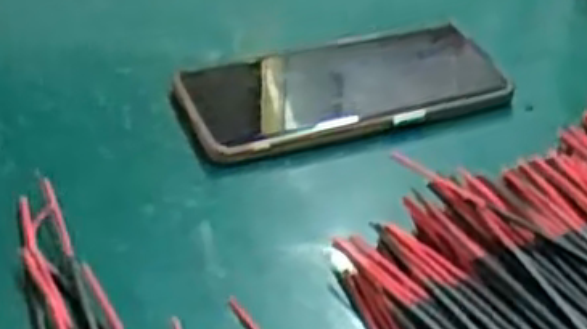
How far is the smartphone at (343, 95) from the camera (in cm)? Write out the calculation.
Edges: (183, 123), (494, 63)
Real size across the view ≈ 16.5 cm
Size in the image = √((494 - 183)² + (123 - 63)²) = 317 px
Focal length ≈ 1030 px
Depth = focal length × real size / size in the image = 1030 × 16.5 / 317 = 53.6 cm
